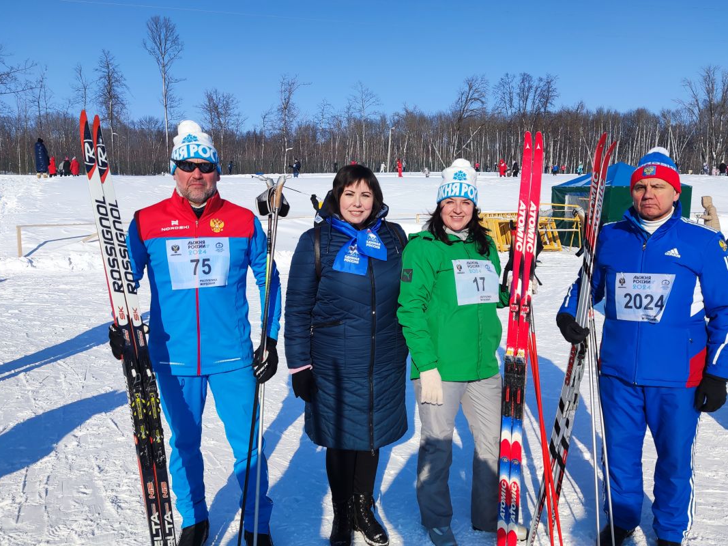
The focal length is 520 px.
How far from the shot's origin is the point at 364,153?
182ft

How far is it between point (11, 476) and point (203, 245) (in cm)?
227

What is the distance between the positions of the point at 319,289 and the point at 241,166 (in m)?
49.2

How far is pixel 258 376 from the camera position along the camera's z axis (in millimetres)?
2562

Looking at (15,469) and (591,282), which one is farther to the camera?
(15,469)

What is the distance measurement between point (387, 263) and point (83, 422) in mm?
3183

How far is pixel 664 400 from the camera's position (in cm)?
245

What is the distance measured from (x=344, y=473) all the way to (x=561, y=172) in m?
51.7

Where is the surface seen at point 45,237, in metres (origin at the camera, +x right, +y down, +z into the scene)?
(-8.26, -0.93, 13.90)

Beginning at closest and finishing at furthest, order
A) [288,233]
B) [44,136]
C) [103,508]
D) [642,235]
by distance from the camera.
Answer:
[642,235]
[103,508]
[288,233]
[44,136]

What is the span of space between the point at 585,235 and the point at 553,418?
223 centimetres

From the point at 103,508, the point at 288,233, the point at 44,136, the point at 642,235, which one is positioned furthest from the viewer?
the point at 44,136

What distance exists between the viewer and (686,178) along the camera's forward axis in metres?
36.7

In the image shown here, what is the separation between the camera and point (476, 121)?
59.4 metres

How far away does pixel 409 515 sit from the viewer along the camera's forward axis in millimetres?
2983

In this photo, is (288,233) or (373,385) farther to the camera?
(288,233)

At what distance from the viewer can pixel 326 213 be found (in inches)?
100

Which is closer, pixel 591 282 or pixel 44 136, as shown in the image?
pixel 591 282

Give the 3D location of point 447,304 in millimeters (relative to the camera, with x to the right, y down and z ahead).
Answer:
(407, 154, 2542)

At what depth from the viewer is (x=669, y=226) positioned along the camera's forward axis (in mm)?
2433

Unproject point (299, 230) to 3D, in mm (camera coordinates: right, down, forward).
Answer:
(-1998, -1336, 16499)

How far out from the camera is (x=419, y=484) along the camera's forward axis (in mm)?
2677

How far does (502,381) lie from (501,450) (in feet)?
1.22
